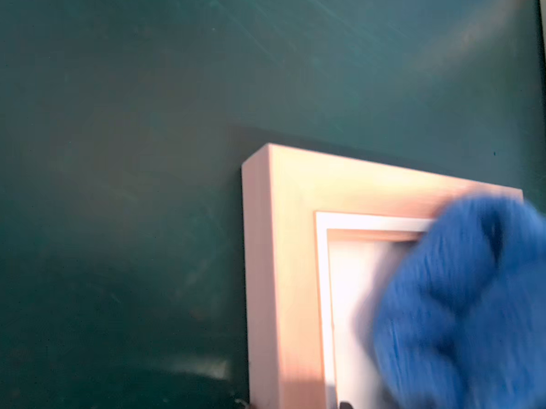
I need to know whether the blue plush cloth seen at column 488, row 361 is less than 3 inches from the hand's fingertips.
[1] No [2] Yes
=> 2
